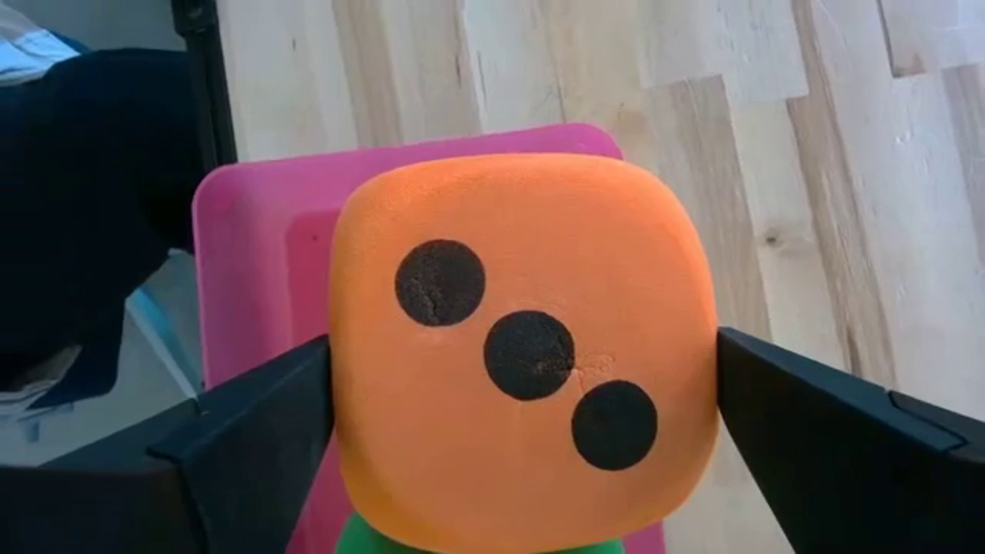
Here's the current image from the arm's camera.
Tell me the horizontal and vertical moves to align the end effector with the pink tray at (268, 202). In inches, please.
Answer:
4.5 left and 0.2 up
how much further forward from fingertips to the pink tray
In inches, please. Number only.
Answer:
5.3
